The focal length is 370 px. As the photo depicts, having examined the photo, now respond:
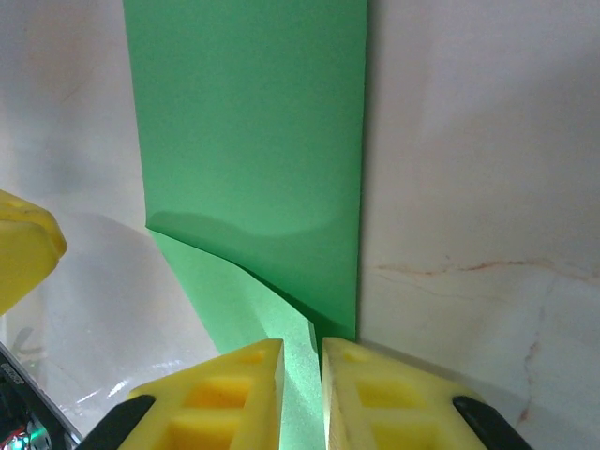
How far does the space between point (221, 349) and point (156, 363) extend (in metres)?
0.06

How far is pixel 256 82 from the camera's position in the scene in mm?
102

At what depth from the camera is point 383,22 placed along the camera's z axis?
0.08 meters

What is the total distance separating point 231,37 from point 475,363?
0.11 metres

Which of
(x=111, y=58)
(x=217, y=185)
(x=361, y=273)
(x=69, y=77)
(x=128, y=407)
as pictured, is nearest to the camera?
(x=128, y=407)

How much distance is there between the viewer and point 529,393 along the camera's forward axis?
7.8 cm

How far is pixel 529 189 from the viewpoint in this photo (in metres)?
0.07

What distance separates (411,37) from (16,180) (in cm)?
26.7

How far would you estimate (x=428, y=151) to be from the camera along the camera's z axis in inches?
3.11

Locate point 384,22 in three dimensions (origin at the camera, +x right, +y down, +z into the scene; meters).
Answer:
(0.019, -0.043, 0.078)

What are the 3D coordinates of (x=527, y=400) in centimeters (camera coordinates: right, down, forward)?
(4.9, 3.8, 7.8)

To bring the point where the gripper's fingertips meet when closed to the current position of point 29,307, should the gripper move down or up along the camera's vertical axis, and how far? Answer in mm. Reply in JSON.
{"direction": "down", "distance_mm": 32}

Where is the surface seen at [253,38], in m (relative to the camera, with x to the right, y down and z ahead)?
(-0.012, -0.051, 0.100)

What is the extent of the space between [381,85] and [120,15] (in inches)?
4.24

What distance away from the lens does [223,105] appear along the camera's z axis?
0.367 feet

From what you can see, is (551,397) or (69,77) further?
(69,77)

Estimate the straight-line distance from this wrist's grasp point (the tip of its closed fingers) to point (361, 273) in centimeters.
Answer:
2.6

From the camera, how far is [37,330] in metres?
0.29

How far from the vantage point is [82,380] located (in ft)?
0.83

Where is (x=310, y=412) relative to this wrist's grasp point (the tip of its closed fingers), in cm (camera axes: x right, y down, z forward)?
(0.3, 2.4, 1.8)

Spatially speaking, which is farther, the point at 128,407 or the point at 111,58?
the point at 111,58

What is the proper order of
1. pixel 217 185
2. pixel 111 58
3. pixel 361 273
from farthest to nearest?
pixel 111 58, pixel 217 185, pixel 361 273

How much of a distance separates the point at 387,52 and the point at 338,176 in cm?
3.0

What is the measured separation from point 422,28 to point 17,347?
427 millimetres

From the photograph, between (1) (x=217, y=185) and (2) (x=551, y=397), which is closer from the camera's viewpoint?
(2) (x=551, y=397)

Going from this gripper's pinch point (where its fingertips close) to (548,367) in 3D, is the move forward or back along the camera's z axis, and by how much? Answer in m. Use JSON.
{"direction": "back", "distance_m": 0.019}

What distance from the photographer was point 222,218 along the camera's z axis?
123 millimetres
